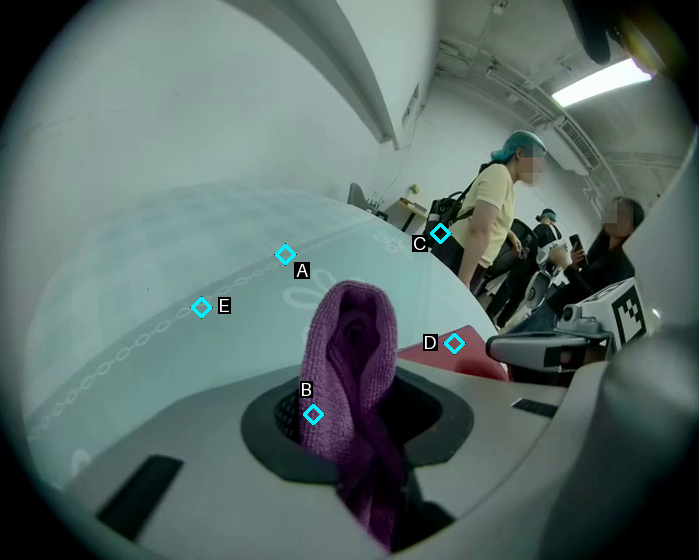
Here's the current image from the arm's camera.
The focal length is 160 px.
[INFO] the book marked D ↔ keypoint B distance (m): 0.19
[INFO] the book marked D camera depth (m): 0.18
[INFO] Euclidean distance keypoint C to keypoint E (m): 0.94
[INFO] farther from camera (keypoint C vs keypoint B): keypoint C
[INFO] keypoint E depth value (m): 0.15
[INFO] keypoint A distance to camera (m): 0.27
